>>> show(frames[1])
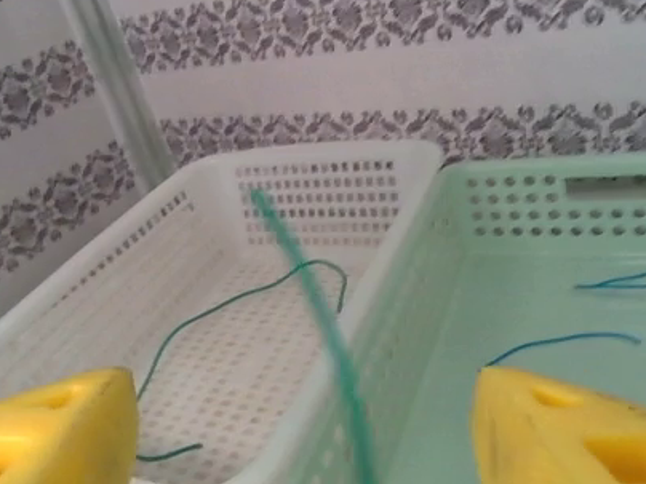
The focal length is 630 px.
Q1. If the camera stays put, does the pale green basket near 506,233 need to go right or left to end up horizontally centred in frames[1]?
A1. left

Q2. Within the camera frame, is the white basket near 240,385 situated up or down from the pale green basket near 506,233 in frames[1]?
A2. down

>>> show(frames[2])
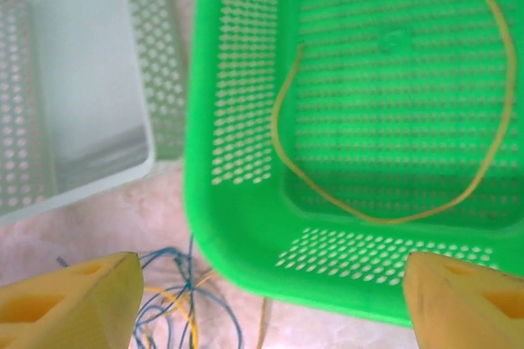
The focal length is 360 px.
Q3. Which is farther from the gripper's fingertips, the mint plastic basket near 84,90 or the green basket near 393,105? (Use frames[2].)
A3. mint plastic basket

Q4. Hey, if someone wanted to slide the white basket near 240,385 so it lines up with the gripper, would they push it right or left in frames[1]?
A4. right

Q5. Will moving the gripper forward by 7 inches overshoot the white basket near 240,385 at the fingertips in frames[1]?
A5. no

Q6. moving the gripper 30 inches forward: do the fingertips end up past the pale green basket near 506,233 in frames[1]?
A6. yes

